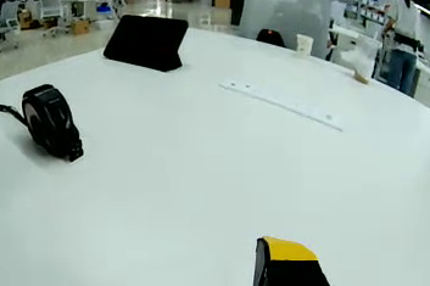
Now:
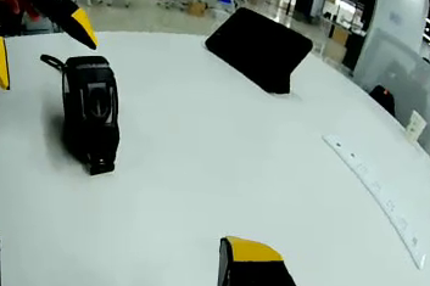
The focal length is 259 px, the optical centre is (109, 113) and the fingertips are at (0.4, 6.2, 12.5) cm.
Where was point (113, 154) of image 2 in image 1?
[80, 144]
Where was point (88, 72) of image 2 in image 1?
[44, 95]
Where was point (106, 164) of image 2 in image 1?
[79, 150]
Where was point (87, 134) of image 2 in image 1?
[58, 135]
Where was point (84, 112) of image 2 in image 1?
[52, 121]
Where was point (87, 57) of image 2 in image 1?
[38, 87]
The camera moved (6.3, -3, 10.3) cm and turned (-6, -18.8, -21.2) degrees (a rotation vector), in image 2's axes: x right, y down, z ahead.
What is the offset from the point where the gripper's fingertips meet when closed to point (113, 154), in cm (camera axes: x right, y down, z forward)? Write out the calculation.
Match in image 1: (80, 144)
Lens distortion: small
Corrected for the turn = (80, 144) rotated by (6, 18.8, 21.2) degrees = (160, 120)
Parallax in x = 160 - 113 = 47 px
Pixels from centre = 160 - 109 = 51 px
Depth = (focal length * move right - pixels from centre * move ahead) / parallax = (259 * 6.3 - 51 * 10.3) / 47 = (1631.7 - 525.3) / 47 = 1106.4 / 47 = 23.5 cm
Right of the camera = (x - centre x) * depth / focal length = (113 - 109) * 23.5 / 259 = 0.4 cm
Down from the camera = (y - centre y) * depth / focal length = (154 - 113) * 23.5 / 259 = 3.7 cm
Offset = (right, down, depth) - fingertips = (0.4, 3.7, 23.5) - (0.4, 6.2, 12.5) = (0.0, -2.5, 11.0) cm
Between the fingers? no
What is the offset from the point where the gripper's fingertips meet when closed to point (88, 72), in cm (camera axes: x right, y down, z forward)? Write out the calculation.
Match in image 1: (44, 95)
Lens distortion: small
Corrected for the turn = (44, 95) rotated by (6, 18.8, 21.2) degrees = (144, 62)
Parallax in x = 144 - 88 = 56 px
Pixels from centre = 144 - 109 = 35 px
Depth = (focal length * move right - pixels from centre * move ahead) / parallax = (259 * 6.3 - 35 * 10.3) / 56 = (1631.7 - 360.5) / 56 = 1271.2 / 56 = 22.7 cm
Right of the camera = (x - centre x) * depth / focal length = (88 - 109) * 22.7 / 259 = -1.8 cm
Down from the camera = (y - centre y) * depth / focal length = (72 - 113) * 22.7 / 259 = -3.6 cm
Offset = (right, down, depth) - fingertips = (-1.8, -3.6, 22.7) - (0.4, 6.2, 12.5) = (-2.2, -9.8, 10.2) cm
Between the fingers? no
